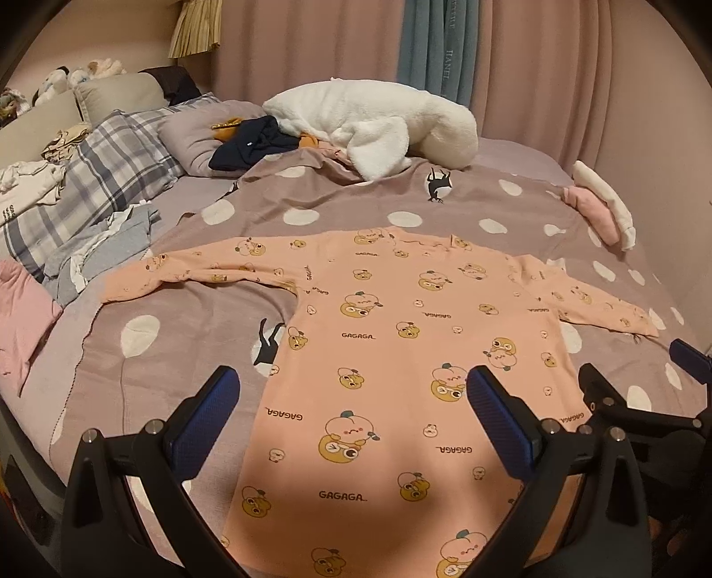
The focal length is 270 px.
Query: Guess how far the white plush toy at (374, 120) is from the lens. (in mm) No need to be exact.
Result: 518 mm
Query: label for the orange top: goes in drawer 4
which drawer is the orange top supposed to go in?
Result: the orange top should go in drawer 4.
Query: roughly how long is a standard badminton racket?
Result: a standard badminton racket is about 67 cm long.
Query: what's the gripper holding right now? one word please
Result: nothing
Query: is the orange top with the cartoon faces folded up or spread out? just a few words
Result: spread out flat
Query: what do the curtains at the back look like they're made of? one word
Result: fabric
